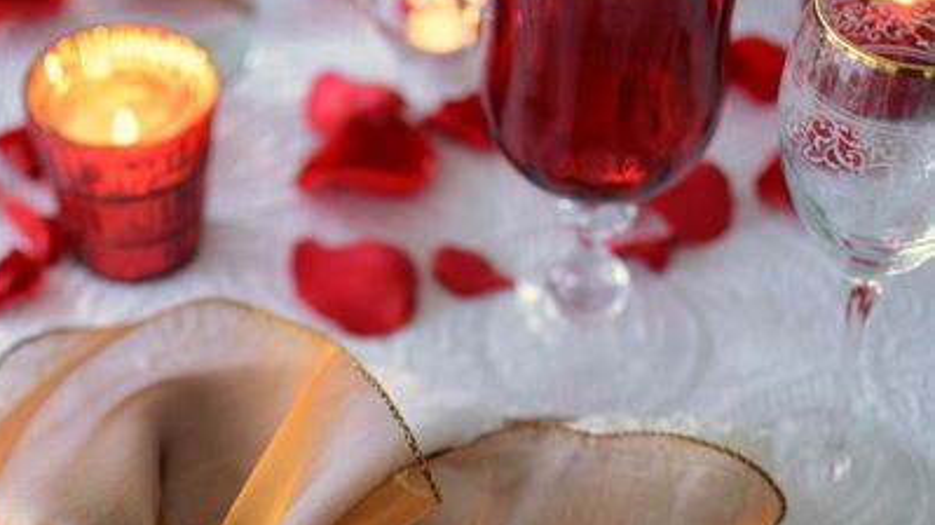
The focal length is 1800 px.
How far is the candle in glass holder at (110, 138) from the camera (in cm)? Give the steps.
Edge pixels: (121, 24), (121, 282)
Actual span ≈ 12.2 cm
Span in the image = 282 − 24 = 258 px
Depth = focal length × actual span / span in the image = 1800 × 12.2 / 258 = 85.1 cm
